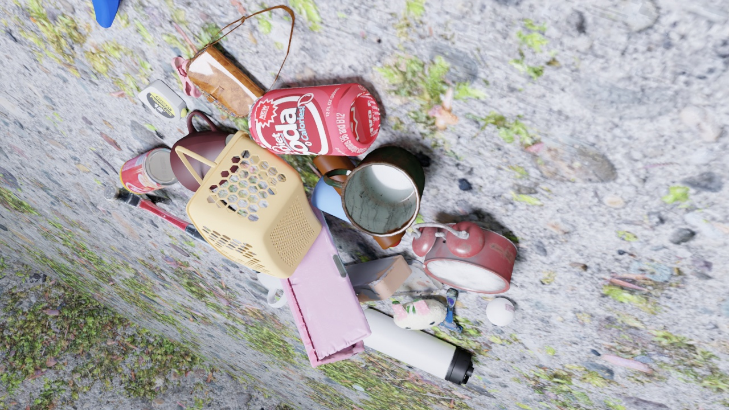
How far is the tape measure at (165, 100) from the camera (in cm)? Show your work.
Opposite edges: (148, 84), (184, 116)
Actual span ≈ 6.9 cm
Span in the image = sqrt((184 - 148)^2 + (116 - 84)^2) = 48 px
Focal length ≈ 520 px
Depth = focal length * actual span / span in the image = 520 * 6.9 / 48 = 74.8 cm
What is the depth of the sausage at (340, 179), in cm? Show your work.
Opposite edges: (319, 155), (397, 245)
Actual span ≈ 14.9 cm
Span in the image = sqrt((397 - 319)^2 + (245 - 155)^2) = 119 px
Depth = focal length * actual span / span in the image = 520 * 14.9 / 119 = 65.1 cm
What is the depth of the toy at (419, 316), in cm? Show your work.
Opposite edges: (393, 317), (446, 311)
Actual span ≈ 8.7 cm
Span in the image = sqrt((446 - 393)^2 + (317 - 311)^2) = 53 px
Depth = focal length * actual span / span in the image = 520 * 8.7 / 53 = 85.4 cm
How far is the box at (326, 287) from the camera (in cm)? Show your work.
Opposite edges: (312, 207), (363, 339)
Actual span ≈ 20.6 cm
Span in the image = sqrt((363 - 312)^2 + (339 - 207)^2) = 142 px
Depth = focal length * actual span / span in the image = 520 * 20.6 / 142 = 75.4 cm
